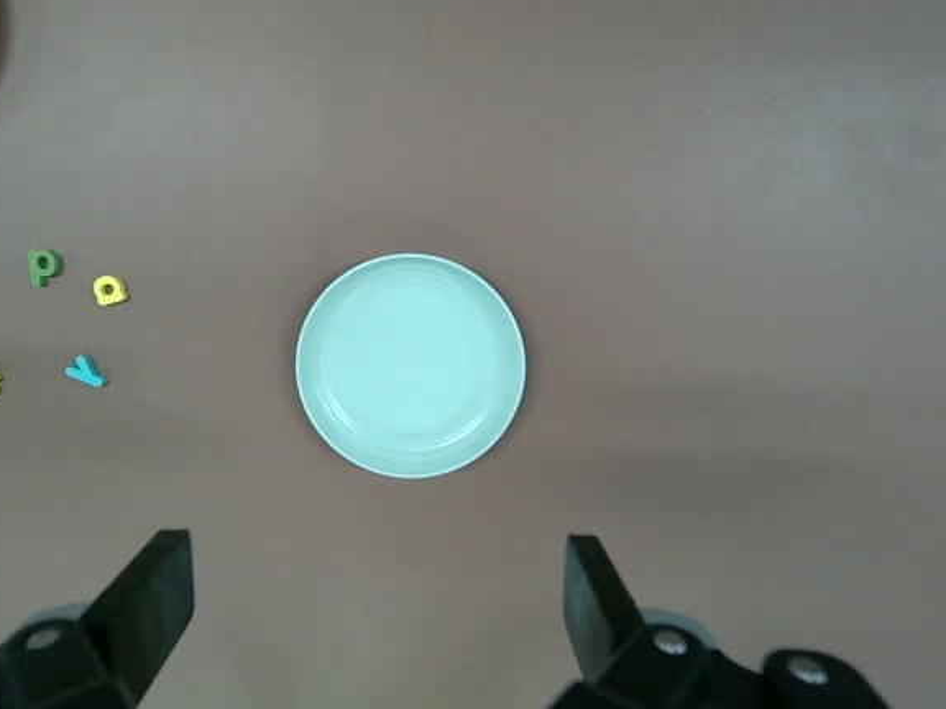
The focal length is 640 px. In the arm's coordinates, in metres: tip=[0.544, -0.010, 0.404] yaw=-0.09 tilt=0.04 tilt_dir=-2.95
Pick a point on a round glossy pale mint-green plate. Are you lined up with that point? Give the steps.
Round glossy pale mint-green plate: at (409, 343)
Spot straight below the gripper: (426, 327)
Error right in the image ≈ -0.015 m
Error up in the image ≈ -0.014 m
Image right, in the arm's axes = (cos(yaw), sin(yaw)) = (cos(-0.09), sin(-0.09)) = (0.996, -0.090)
Image up, in the arm's axes = (-sin(yaw), cos(yaw)) = (0.090, 0.996)
Move = error right × image right + error up × image up = -0.015 × (0.996, -0.090) + (-0.014) × (0.090, 0.996) = (-0.016, -0.013) m
Target = tip + move = (0.544, -0.010) + (-0.016, -0.013) = (0.528, -0.023) m
Length of the move = √((-0.016)² + (-0.013)²) = 0.021 m
Lined up (within 0.02 m)? 0.021 ≥ 0.02, so no
